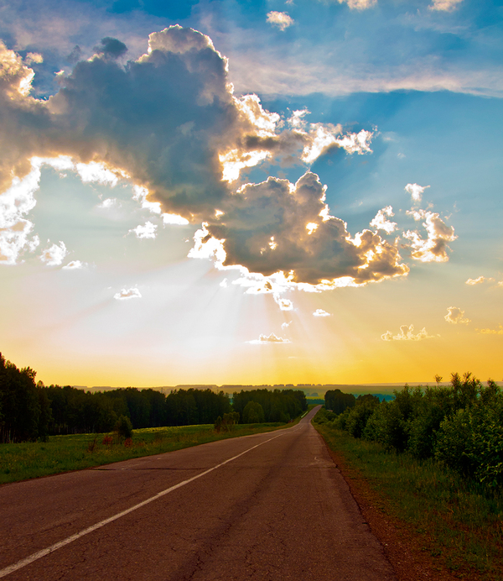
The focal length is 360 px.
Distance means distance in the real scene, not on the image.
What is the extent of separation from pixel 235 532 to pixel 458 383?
46.6ft

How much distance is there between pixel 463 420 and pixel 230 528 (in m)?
8.61

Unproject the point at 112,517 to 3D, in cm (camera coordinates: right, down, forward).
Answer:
(-257, 420, 661)

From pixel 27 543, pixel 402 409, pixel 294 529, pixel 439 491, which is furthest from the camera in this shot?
pixel 402 409

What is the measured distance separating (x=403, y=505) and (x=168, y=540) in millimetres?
5720

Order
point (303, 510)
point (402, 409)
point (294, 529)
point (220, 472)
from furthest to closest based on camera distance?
point (402, 409) > point (220, 472) > point (303, 510) > point (294, 529)

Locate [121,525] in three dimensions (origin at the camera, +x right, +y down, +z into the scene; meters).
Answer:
(-2.26, 4.07, 6.20)

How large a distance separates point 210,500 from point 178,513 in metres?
1.35

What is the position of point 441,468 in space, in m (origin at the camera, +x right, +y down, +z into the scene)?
(6.78, 6.33, 12.74)

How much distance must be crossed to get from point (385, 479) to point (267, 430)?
47679 millimetres

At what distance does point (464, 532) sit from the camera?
21.4 feet

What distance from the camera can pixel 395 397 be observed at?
22.0m

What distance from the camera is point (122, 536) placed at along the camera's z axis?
5629mm

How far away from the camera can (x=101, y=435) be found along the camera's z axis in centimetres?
6794

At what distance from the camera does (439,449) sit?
12273mm

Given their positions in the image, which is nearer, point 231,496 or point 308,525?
point 308,525

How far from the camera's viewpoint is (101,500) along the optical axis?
795 cm

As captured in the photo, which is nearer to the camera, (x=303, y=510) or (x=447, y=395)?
(x=303, y=510)

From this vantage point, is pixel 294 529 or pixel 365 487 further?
pixel 365 487

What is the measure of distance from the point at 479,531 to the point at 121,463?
512 inches

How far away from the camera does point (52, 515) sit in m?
6.68

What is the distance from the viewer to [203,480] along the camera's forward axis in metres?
10.7

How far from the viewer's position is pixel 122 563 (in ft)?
15.3
